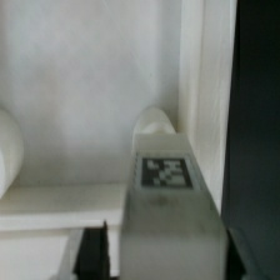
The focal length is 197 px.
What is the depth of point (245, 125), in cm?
16.5
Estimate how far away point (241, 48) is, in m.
0.154
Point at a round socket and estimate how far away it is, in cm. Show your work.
Position in the image: (156, 121)
Edges: (133, 130), (168, 118)
Size in the image = √((168 - 133)² + (130 - 118)²) = 37 px
Physical size ≈ 2.7 cm
Distance from the camera = focal length · physical size / size in the image = 197 · 2.7 / 37 = 14.4 cm
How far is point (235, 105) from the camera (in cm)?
16.2
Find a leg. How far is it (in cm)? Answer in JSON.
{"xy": [165, 188], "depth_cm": 8.1}
